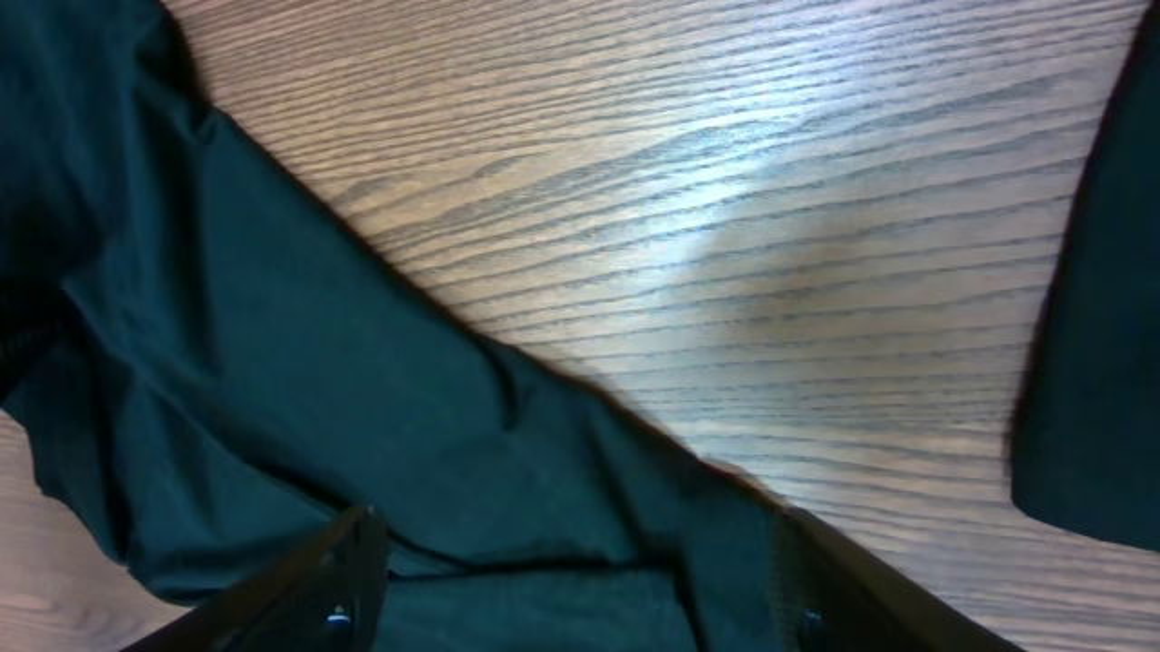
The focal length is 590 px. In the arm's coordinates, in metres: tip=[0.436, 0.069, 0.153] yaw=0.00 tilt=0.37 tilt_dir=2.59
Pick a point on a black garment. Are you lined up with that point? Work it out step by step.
Black garment: pixel (256, 392)
Spot straight below the gripper: (698, 322)
Error right in the picture ~ -0.241 m
Error up in the picture ~ -0.060 m
Picture right, in the arm's axes = (cos(yaw), sin(yaw)) = (cos(0.00), sin(0.00)) = (1.000, 0.000)
Picture up, in the arm's axes = (-sin(yaw), cos(yaw)) = (0.000, 1.000)
Move = error right * picture right + error up * picture up = -0.241 * (1.000, 0.000) + (-0.060) * (0.000, 1.000) = (-0.241, -0.060) m
Goal = tip + move = (0.436, 0.069) + (-0.241, -0.060) = (0.195, 0.009) m
Length of the move = sqrt((-0.241)**2 + (-0.060)**2) = 0.248 m
Lined up (within 0.02 m)? 0.248 >= 0.02, so no
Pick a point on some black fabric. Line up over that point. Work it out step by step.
Black fabric: pixel (1084, 451)
Spot straight below the gripper: (698, 322)
Error right in the picture ~ 0.132 m
Error up in the picture ~ -0.031 m
Picture right, in the arm's axes = (cos(yaw), sin(yaw)) = (cos(0.00), sin(0.00)) = (1.000, 0.000)
Picture up, in the arm's axes = (-sin(yaw), cos(yaw)) = (0.000, 1.000)
Move = error right * picture right + error up * picture up = 0.132 * (1.000, 0.000) + (-0.031) * (0.000, 1.000) = (0.132, -0.031) m
Goal = tip + move = (0.436, 0.069) + (0.132, -0.031) = (0.568, 0.038) m
Length of the move = sqrt(0.132**2 + (-0.031)**2) = 0.136 m
Lined up to begin with (within 0.02 m)? 0.136 >= 0.02, so no
